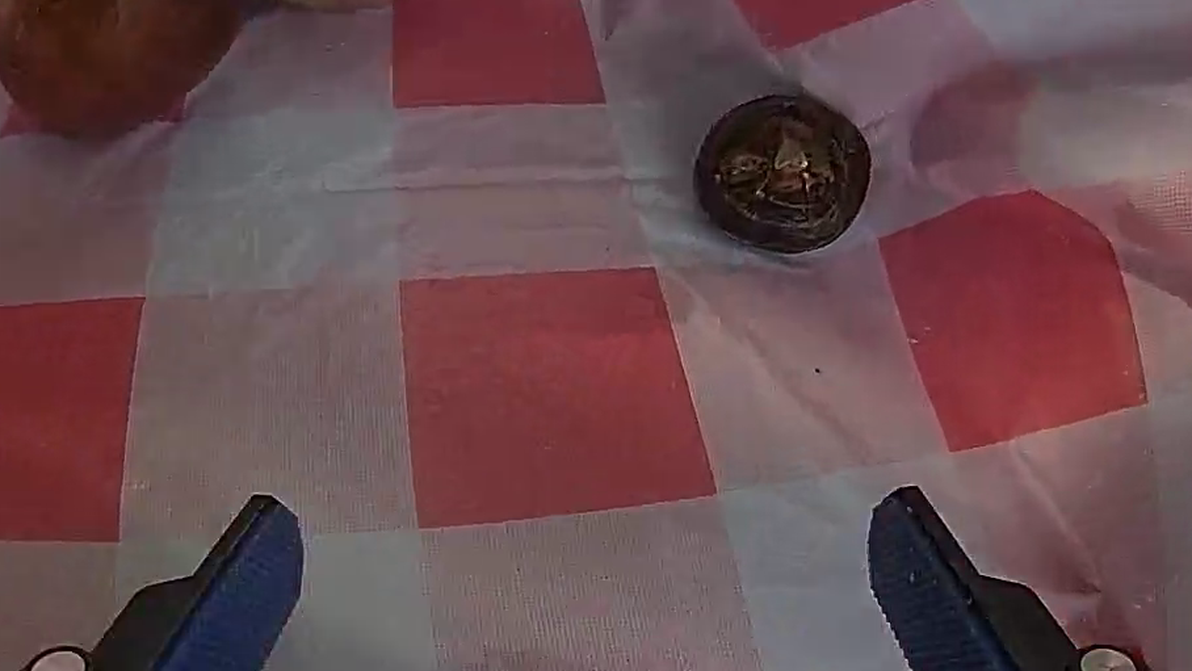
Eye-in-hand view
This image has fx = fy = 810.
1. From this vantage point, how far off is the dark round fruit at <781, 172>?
It's roughly 0.173 meters from the lens.
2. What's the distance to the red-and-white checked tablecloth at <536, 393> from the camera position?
It's about 0.157 meters away.
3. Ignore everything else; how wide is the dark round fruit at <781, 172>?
I'd put it at 0.039 meters.
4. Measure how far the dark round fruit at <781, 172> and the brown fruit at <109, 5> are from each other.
Best guess: 0.151 meters.
